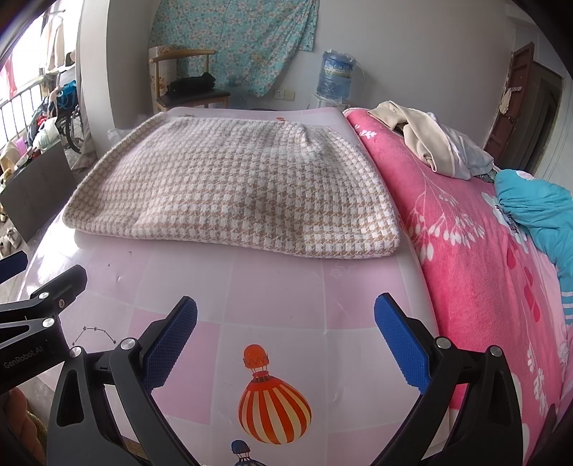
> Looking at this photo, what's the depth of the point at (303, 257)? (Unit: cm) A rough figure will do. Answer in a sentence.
I'd estimate 25 cm.
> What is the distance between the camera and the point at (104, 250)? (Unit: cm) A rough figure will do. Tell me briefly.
Depth: 22 cm.
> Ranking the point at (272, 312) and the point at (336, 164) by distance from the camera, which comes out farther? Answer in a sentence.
The point at (336, 164) is more distant.
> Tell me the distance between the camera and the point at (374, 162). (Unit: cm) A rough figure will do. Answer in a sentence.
That's 43 cm.
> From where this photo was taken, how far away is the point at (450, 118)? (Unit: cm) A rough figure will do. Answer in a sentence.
It's about 160 cm away.
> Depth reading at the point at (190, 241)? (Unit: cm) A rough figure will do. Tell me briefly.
Somewhere near 24 cm.
